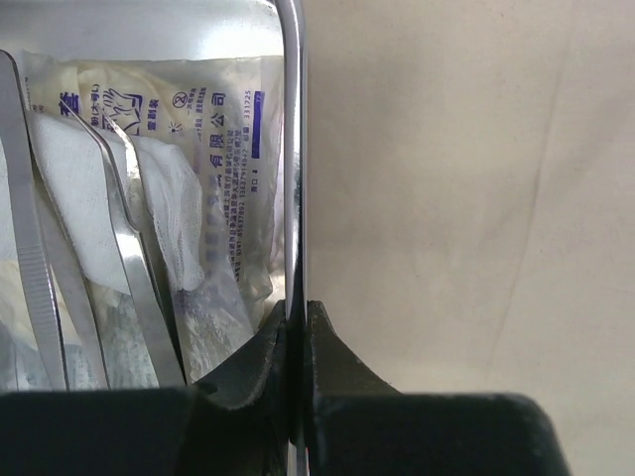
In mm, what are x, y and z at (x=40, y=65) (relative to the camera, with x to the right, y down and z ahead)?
(-93, -58, 126)

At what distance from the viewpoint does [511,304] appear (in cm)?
19.3

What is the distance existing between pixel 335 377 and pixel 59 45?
151 millimetres

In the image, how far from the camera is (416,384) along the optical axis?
0.723 feet

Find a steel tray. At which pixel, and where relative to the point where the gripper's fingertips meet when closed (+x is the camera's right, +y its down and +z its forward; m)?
[293,110], offset (-0.002, -0.068, -0.021)

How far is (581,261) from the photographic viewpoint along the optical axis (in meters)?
0.179

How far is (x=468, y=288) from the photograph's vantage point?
0.195 m

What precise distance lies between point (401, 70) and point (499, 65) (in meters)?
0.040

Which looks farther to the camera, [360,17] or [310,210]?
[310,210]

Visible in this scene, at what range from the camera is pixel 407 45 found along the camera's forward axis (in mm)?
165

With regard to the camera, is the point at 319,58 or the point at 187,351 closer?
the point at 187,351

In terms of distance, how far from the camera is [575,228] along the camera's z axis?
0.575 feet

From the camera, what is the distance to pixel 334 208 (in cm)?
19.6

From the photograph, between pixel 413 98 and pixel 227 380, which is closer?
pixel 227 380

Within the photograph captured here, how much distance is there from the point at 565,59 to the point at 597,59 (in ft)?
0.039

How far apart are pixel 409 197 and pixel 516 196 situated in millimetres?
48

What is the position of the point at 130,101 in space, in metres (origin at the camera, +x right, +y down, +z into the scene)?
(-0.062, -0.045, 0.123)

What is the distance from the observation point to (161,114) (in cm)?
12.3

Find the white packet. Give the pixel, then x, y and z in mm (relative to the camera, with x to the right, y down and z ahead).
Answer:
[235,149], at (-30, -31, 130)
